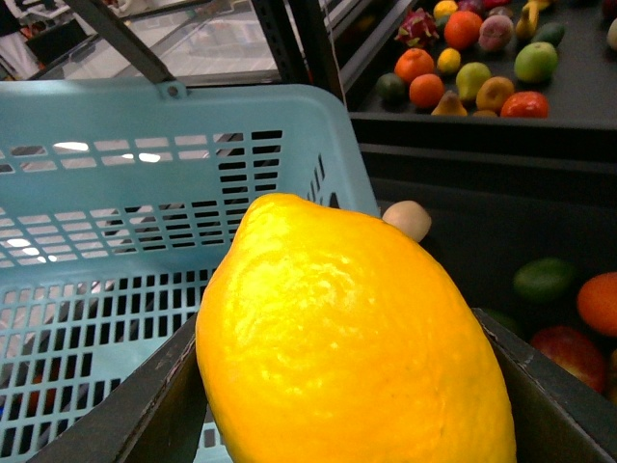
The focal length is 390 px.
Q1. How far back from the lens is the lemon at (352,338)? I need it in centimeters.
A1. About 6.4 cm.

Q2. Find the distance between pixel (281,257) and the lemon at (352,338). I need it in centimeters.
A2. About 2.0 cm, straight-line.

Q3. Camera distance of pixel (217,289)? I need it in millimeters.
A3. Pixel (217,289) sits about 75 mm away.

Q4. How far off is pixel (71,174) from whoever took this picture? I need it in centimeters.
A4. About 29.4 cm.

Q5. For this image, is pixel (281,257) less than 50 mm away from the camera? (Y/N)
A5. N

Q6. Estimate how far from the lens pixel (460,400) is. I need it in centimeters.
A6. 6.3 cm from the camera.

